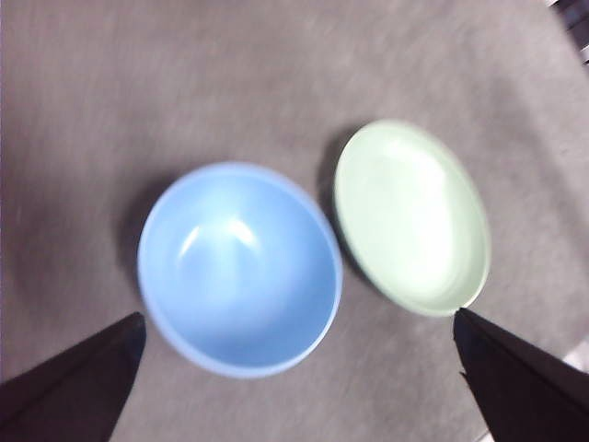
Before grasping the plate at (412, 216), should you move the gripper right? (yes/no) Yes
How much approach distance remains between the fingertips and the plate? A rough figure will do. 30 centimeters
is the bowl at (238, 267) on the gripper's right side
(yes/no) No
Advance the TCP 24 centimeters along its approach direction: would it remain short of the bowl? (yes/no) No
